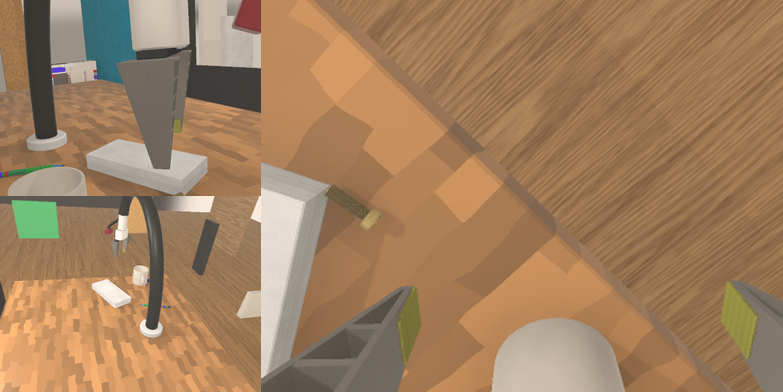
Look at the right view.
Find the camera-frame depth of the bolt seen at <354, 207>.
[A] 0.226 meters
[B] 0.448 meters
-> A
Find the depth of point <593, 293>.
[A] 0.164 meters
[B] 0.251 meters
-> B
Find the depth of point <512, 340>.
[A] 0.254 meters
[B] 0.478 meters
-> A
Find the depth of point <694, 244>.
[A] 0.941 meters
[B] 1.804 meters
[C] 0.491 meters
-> A
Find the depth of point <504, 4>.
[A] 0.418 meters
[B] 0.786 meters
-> B
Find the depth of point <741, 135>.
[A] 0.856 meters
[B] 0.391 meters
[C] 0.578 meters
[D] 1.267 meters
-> A
